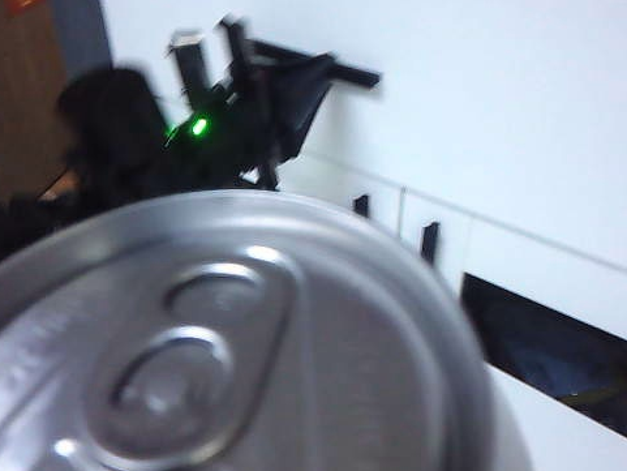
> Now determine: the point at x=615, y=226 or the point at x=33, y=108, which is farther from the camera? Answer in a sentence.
The point at x=33, y=108 is deeper.
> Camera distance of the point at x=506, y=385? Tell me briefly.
20.1 in or so.
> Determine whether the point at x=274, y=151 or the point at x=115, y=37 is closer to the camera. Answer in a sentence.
That's the point at x=274, y=151.
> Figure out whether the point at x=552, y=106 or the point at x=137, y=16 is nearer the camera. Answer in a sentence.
The point at x=552, y=106 is in front.
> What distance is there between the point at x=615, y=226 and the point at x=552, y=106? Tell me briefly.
About 4.0 in.
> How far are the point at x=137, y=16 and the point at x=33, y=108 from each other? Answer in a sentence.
They're about 57.2 in apart.
